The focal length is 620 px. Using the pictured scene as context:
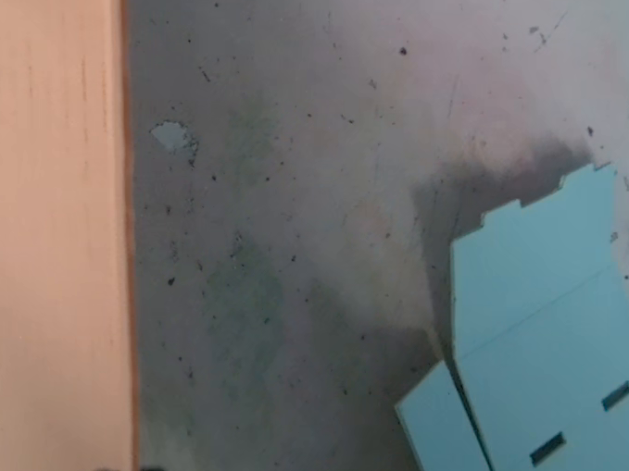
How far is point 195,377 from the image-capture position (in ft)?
0.72

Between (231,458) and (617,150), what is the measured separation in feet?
0.71

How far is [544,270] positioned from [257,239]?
113 millimetres

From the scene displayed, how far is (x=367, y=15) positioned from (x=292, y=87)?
0.05 meters

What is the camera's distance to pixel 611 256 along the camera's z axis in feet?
1.04

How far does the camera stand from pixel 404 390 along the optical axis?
263 millimetres

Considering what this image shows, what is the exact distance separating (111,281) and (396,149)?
18.5 cm

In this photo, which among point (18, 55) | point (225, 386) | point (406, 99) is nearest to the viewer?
point (18, 55)

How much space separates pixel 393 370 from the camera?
26.1cm

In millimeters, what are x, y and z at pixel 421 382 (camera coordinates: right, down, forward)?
(34, 50, 266)

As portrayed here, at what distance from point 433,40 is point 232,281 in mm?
131

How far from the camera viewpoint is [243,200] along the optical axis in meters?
0.23

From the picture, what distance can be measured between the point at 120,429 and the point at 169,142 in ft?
0.46

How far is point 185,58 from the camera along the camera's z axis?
22.4 cm

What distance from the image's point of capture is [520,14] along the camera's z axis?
30.6 cm

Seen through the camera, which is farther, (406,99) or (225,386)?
(406,99)

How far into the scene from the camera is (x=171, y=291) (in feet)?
0.71

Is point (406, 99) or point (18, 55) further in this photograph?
point (406, 99)

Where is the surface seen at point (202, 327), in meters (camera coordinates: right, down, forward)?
(-0.040, 0.030, 0.223)

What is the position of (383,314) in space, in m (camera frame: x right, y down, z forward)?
(0.021, 0.026, 0.260)

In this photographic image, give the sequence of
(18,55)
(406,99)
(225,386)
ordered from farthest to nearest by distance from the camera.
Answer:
(406,99), (225,386), (18,55)

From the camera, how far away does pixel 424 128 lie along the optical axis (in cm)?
27.6
